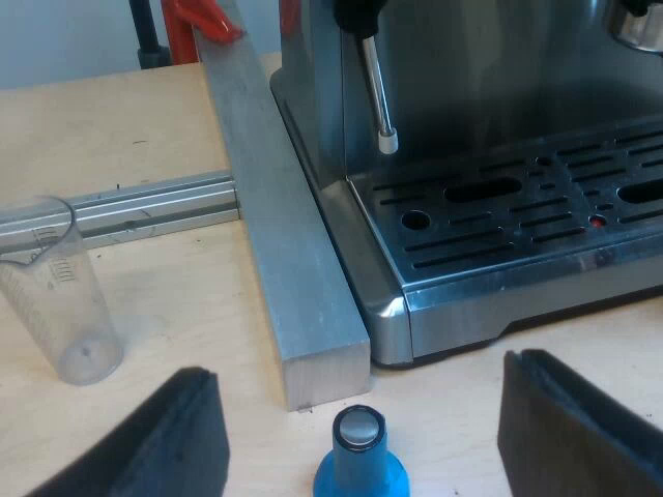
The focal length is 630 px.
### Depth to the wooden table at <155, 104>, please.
65.2 cm.

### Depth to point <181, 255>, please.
48.3 cm.

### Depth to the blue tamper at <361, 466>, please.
29.1 cm.

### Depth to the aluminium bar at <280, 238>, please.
41.1 cm.

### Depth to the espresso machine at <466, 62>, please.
41.5 cm.

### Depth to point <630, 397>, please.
37.5 cm.

